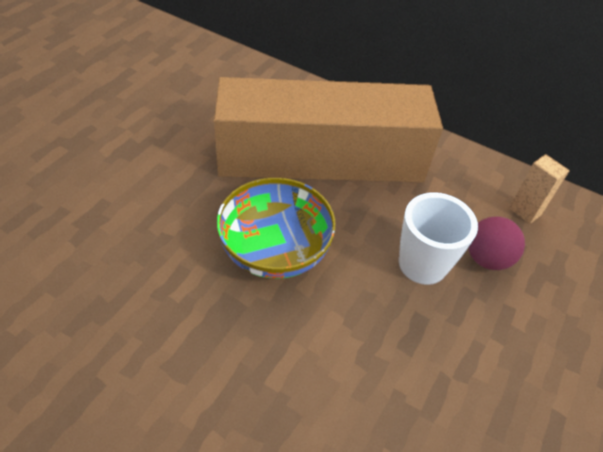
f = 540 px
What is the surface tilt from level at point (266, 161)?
About 90°.
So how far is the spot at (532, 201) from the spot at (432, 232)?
About 0.097 m.
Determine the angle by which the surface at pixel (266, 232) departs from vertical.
About 90°.
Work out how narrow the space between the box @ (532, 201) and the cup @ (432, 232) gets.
About 0.082 m.
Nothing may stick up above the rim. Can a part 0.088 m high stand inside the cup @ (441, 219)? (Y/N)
N.
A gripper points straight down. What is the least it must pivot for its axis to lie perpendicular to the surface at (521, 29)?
About 90°.
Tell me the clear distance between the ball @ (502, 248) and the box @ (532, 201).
About 0.040 m.
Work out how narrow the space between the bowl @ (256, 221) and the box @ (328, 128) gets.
About 0.032 m.
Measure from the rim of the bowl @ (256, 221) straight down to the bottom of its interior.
About 0.030 m.
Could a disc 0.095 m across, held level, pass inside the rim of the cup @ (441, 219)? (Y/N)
N.
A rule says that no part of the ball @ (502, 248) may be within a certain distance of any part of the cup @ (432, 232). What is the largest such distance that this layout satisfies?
About 0.011 m.
